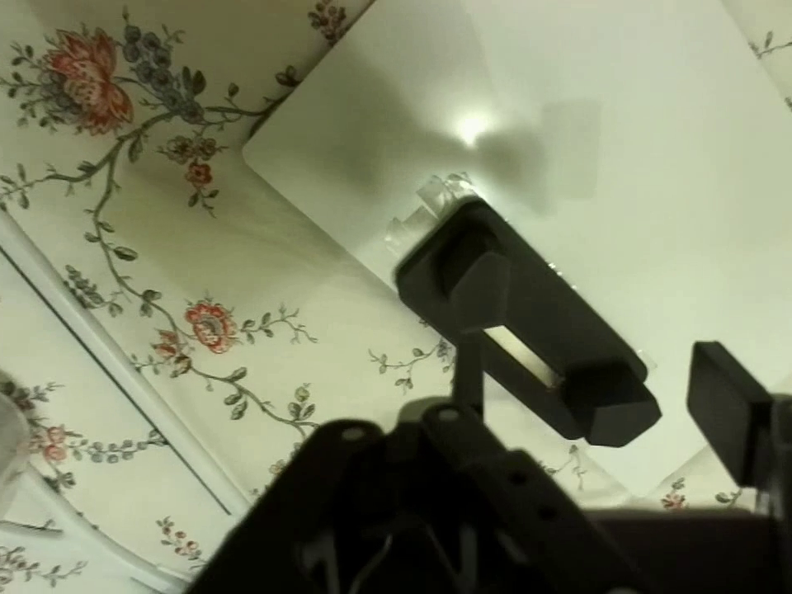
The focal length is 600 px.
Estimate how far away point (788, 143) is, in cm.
32.0
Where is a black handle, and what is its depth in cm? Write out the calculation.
Position in the image: (528, 329)
Edges: (428, 236), (634, 437)
Size in pixels = √((634 - 428)² + (437 - 236)²) = 288 px
Actual size ≈ 14.8 cm
Distance = focal length × actual size / size in pixels = 600 × 14.8 / 288 = 30.8 cm
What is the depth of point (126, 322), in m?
0.285
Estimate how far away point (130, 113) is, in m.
0.253
